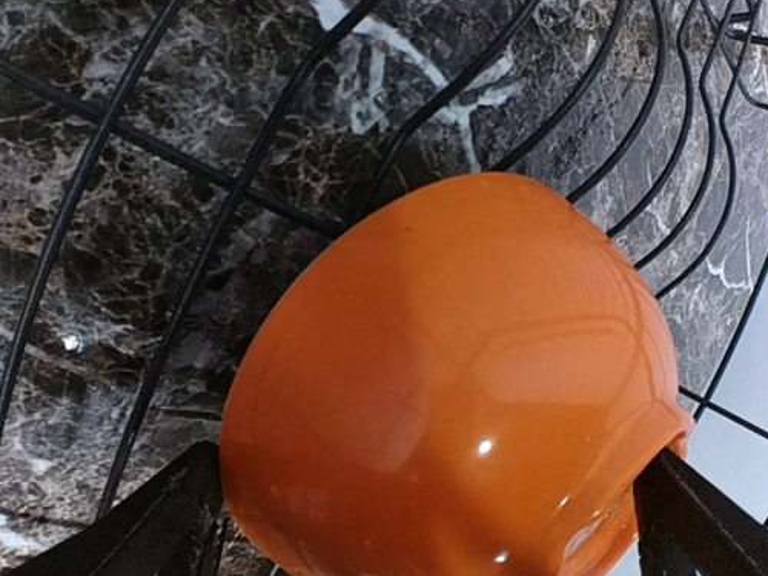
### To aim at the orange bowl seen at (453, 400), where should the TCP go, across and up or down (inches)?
right 0.1 in; up 1.1 in

